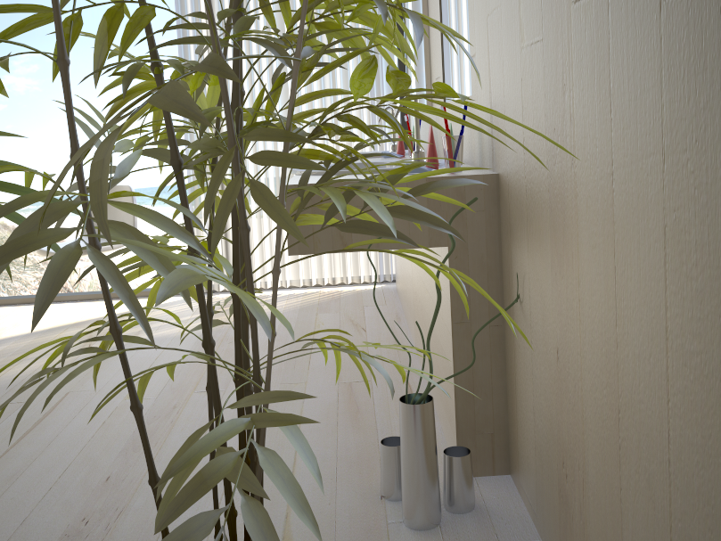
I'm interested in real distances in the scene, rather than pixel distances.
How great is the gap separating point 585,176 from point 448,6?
1.58 meters

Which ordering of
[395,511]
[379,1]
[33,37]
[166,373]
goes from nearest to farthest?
[379,1], [395,511], [166,373], [33,37]

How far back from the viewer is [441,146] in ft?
10.0

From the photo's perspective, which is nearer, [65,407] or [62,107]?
[65,407]

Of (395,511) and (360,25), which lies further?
(360,25)

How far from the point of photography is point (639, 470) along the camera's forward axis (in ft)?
3.61

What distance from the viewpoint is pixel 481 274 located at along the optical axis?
6.50 ft

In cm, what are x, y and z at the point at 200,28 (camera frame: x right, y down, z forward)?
(-16, -23, 75)

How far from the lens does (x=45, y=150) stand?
13.9m

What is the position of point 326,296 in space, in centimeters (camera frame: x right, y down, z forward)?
(-18, 14, 436)

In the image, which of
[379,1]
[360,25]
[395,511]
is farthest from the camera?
[360,25]

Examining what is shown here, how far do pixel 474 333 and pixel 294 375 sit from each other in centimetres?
115

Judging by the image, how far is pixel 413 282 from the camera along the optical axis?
3.13 metres

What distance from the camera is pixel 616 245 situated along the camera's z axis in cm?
112

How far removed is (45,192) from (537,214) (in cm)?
108

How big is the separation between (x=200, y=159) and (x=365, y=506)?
1322mm

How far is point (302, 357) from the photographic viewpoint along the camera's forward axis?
10.6ft

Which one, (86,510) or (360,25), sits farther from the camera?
(360,25)

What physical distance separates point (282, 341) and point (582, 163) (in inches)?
94.0

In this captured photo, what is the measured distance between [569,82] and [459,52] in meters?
1.24

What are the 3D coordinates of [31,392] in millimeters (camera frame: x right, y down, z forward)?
(-1209, 445, 2975)

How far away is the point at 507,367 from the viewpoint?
2.00 metres

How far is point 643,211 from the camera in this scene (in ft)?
3.28
